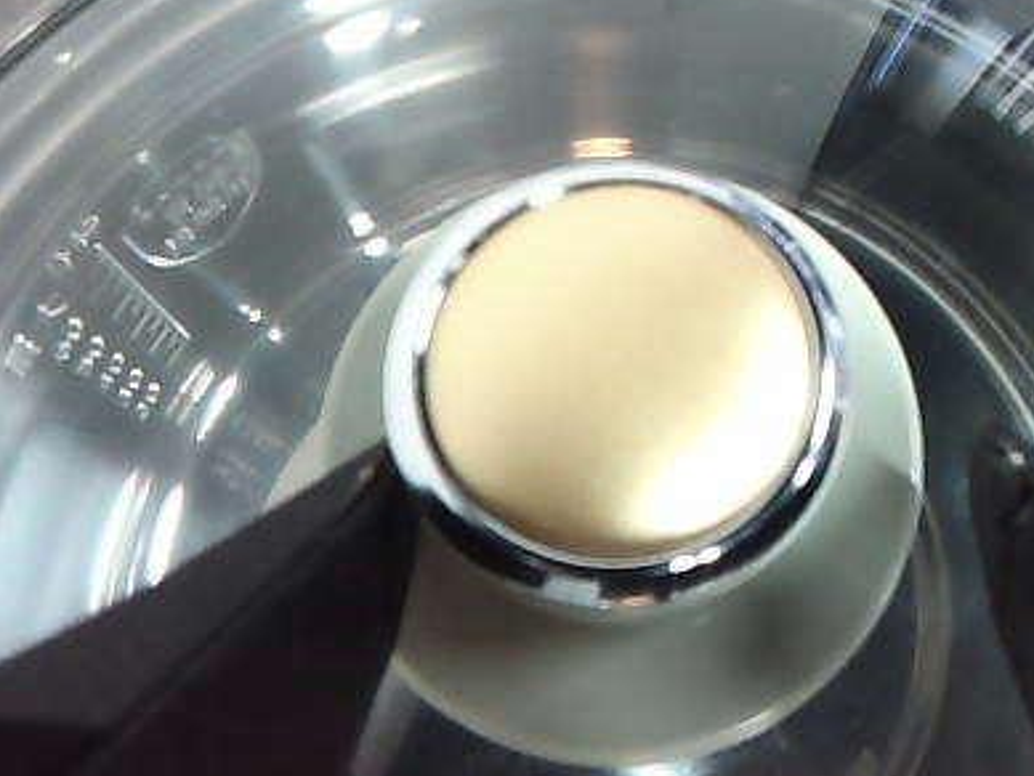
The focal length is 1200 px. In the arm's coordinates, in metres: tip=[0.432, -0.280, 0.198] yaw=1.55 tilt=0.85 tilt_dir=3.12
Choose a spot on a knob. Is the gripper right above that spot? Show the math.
Knob: at (625, 368)
Where the gripper would land: (694, 469)
Gap right in the image ≈ -0.007 m
Gap up in the image ≈ 0.006 m
Image right, in the arm's axes = (cos(yaw), sin(yaw)) = (cos(1.55), sin(1.55)) = (0.021, 1.000)
Image up, in the arm's axes = (-sin(yaw), cos(yaw)) = (-1.000, 0.021)
Move = gap right × image right + gap up × image up = -0.007 × (0.021, 1.000) + 0.006 × (-1.000, 0.021) = (-0.006, -0.007) m
Goal = tip + move = (0.432, -0.280) + (-0.006, -0.007) = (0.426, -0.287) m
Length of the move = √((-0.006)² + (-0.007)²) = 0.009 m
Lined up (within 0.02 m)? 0.009 < 0.02, so yes
